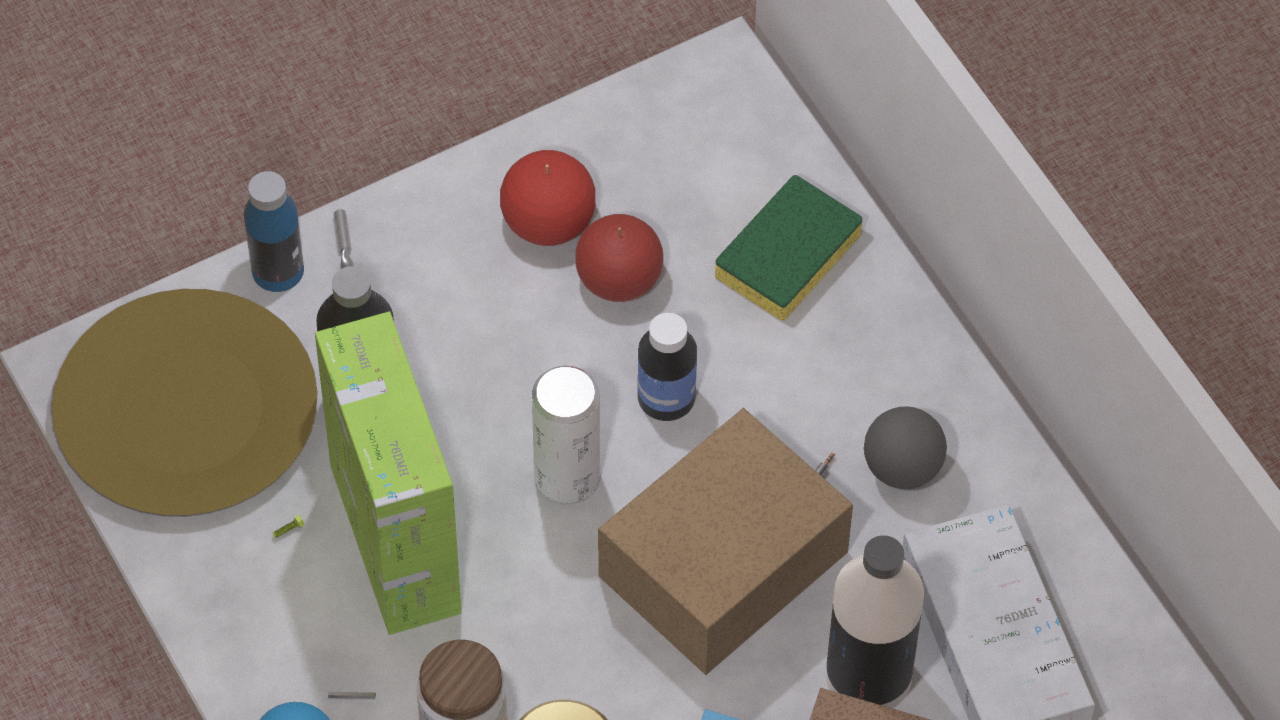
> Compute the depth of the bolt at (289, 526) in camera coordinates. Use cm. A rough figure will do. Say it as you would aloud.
three hundred fifteen centimetres
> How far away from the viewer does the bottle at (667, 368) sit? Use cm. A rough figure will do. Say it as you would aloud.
three hundred fifteen centimetres
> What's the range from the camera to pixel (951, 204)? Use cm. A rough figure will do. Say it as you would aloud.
three hundred twenty-three centimetres
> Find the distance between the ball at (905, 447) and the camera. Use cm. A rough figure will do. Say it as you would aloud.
three hundred thirteen centimetres
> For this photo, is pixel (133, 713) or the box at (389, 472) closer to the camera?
the box at (389, 472)
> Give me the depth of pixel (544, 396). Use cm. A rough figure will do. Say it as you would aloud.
three hundred seven centimetres
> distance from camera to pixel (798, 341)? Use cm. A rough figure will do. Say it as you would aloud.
three hundred twenty-five centimetres
